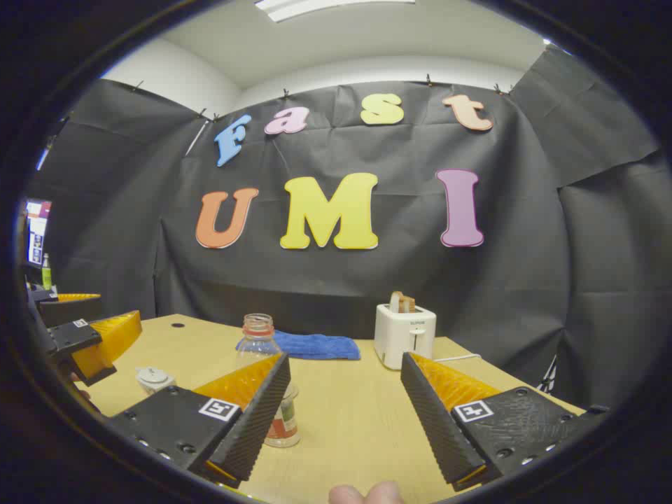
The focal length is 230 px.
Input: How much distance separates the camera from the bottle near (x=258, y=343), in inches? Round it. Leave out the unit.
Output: 7
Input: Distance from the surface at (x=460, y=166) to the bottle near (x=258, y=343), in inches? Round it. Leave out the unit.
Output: 35
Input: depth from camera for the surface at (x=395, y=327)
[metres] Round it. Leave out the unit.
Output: 0.46
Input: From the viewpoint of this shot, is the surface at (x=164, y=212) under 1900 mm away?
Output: Yes.
